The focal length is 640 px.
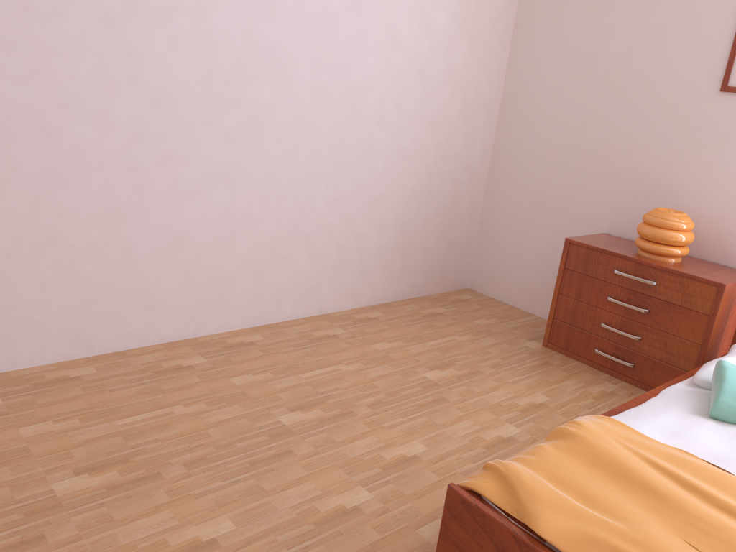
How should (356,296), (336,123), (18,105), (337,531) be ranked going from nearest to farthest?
(337,531), (18,105), (336,123), (356,296)

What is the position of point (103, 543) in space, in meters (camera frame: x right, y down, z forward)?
(-0.72, 0.73, 1.73)

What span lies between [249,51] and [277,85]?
0.20m

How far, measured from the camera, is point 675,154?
10.8 ft

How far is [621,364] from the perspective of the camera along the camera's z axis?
10.5 feet

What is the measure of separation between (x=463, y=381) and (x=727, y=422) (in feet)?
3.68

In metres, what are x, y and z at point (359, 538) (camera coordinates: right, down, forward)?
(-0.03, 0.77, 1.87)

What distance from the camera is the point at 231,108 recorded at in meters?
2.85

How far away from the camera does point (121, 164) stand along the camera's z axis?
260 cm

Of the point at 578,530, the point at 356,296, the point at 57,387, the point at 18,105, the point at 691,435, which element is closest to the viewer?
the point at 578,530

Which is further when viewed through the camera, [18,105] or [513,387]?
[513,387]

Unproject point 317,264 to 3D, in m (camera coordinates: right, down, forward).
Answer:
(-0.28, -0.06, 3.46)

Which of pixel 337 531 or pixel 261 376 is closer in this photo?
pixel 337 531

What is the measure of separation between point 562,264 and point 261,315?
161 centimetres

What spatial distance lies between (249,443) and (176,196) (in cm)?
117

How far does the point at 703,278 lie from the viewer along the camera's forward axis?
287cm

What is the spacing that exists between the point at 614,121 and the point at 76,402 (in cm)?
301

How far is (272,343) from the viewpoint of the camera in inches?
123

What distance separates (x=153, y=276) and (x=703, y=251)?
270cm

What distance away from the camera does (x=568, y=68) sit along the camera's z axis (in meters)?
3.69

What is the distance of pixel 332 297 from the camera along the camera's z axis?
11.8 feet

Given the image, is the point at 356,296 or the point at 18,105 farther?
the point at 356,296

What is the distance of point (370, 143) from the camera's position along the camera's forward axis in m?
3.45
